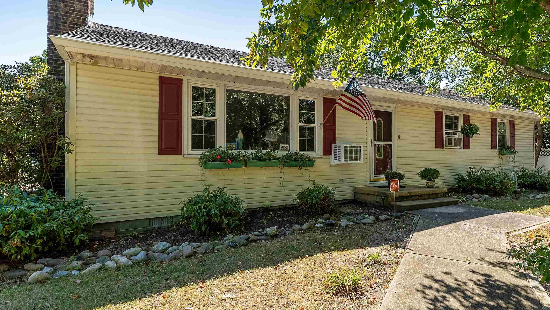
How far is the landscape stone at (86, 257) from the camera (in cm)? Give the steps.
Edge pixels: (76, 257), (95, 257)
Physical size: about 25.6 cm
Apparent size = 95 - 76 = 19 px
Focal length: about 320 px
Distance from the camera = focal length * physical size / apparent size = 320 * 25.6 / 19 = 431.2 cm
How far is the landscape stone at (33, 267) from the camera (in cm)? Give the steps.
Edge pixels: (23, 267), (44, 267)
Physical size: about 25.3 cm
Apparent size = 44 - 23 = 21 px
Distance from the camera = focal length * physical size / apparent size = 320 * 25.3 / 21 = 385.5 cm
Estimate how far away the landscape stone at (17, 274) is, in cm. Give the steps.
Edge pixels: (2, 276), (28, 271)
Physical size: about 31.2 cm
Apparent size = sqrt((28 - 2)^2 + (276 - 271)^2) = 26 px
Distance from the camera = focal length * physical size / apparent size = 320 * 31.2 / 26 = 384.0 cm
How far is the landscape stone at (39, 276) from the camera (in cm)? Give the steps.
Edge pixels: (28, 277), (49, 276)
Physical size: about 23.3 cm
Apparent size = sqrt((49 - 28)^2 + (277 - 276)^2) = 21 px
Distance from the camera = focal length * physical size / apparent size = 320 * 23.3 / 21 = 355.0 cm
